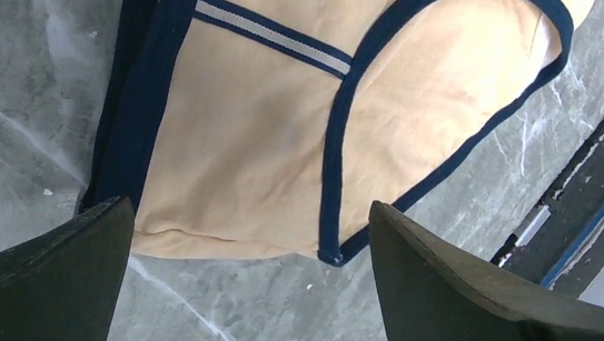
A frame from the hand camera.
Query: Which is closer: point (541, 146), point (291, 171)?
Result: Point (291, 171).
Query: how far away is point (266, 218) from the camera in this shot
Result: 19.6 centimeters.
Query: distance camera point (31, 274)
Result: 8.4 centimeters.
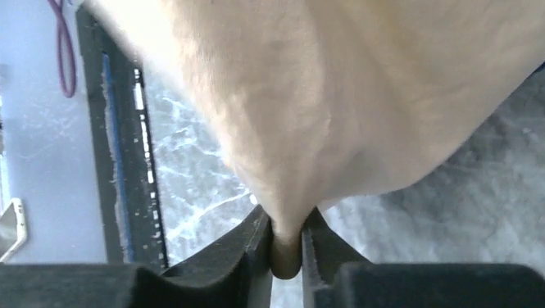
Query: Which is closer: point (276, 244), point (79, 269)?
Result: Point (79, 269).
Query: how far away is point (445, 215) from the camera in this shot
Result: 19.3 centimeters.
Query: distance camera point (45, 88)
Result: 59.2 centimeters.
